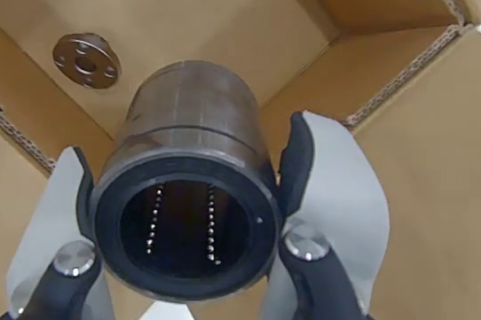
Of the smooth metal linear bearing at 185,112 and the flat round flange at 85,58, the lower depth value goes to the smooth metal linear bearing.
